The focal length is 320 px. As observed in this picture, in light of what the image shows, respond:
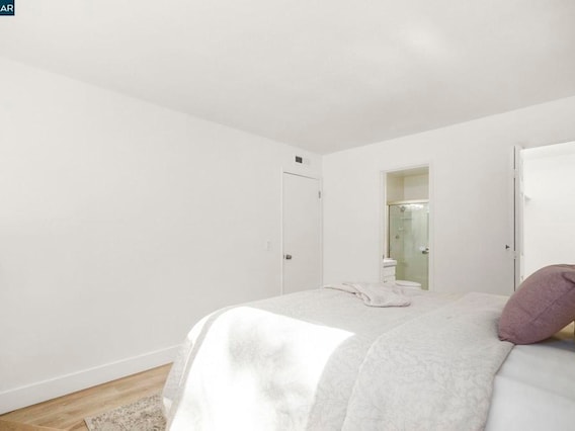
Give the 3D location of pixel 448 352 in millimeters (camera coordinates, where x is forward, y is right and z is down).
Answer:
(1214, 596, 509)

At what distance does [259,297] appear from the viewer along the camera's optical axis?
4090 millimetres

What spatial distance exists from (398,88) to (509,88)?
95 cm

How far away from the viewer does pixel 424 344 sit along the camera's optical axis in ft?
4.24

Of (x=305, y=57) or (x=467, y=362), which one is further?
(x=305, y=57)

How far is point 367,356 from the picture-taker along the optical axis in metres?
1.27

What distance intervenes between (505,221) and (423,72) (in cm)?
185

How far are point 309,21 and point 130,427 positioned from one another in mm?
2754

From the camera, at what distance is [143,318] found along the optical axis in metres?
2.98

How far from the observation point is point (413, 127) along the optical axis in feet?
12.7

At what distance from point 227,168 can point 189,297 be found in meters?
1.52

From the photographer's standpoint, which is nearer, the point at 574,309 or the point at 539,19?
the point at 574,309

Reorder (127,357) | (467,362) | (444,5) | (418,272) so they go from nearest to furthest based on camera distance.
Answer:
1. (467,362)
2. (444,5)
3. (127,357)
4. (418,272)

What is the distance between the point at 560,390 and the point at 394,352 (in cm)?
49

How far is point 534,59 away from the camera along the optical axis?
7.86 ft

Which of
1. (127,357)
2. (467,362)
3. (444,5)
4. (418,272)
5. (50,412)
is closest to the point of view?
(467,362)

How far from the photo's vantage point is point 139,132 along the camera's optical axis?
3013 mm

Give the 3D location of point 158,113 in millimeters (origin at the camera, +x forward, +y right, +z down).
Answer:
(3153, -1292, -1014)

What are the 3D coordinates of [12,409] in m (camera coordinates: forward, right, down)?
(2.23, -1.98, 1.40)

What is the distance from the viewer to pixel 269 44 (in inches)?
84.5

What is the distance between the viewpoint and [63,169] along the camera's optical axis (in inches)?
100

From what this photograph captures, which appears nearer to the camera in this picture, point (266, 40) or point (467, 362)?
point (467, 362)

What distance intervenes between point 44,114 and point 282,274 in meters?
3.12
